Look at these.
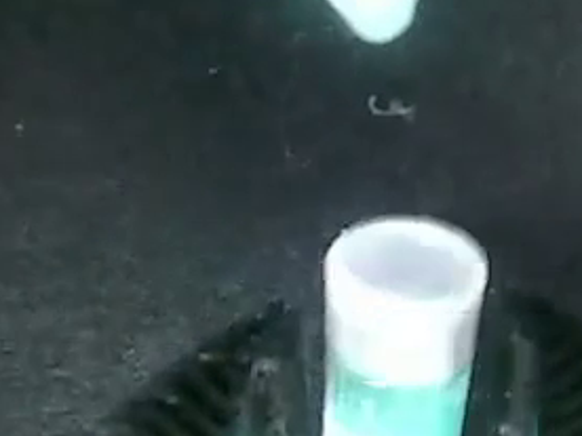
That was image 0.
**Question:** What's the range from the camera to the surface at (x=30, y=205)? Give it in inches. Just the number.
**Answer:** 5.5

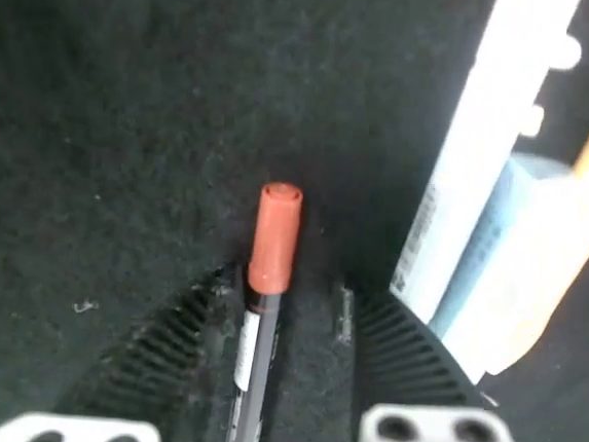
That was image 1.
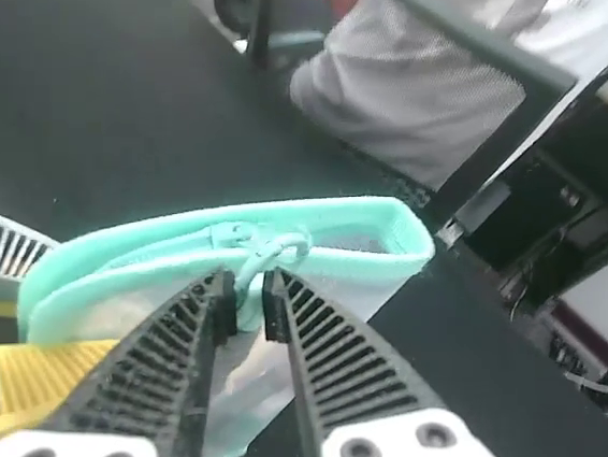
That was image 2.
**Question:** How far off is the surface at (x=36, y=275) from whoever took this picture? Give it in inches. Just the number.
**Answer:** 5.1

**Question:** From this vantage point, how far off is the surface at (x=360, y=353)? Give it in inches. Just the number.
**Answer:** 3.8

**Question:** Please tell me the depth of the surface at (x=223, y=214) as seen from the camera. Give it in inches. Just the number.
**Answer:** 5.8

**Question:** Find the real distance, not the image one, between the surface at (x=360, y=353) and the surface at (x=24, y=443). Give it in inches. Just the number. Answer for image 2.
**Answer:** 2.3

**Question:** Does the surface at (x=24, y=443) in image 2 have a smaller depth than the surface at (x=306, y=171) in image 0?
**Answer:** Yes

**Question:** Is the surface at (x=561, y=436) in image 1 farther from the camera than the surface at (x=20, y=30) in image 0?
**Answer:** Yes

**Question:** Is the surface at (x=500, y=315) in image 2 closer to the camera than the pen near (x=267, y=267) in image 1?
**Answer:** No

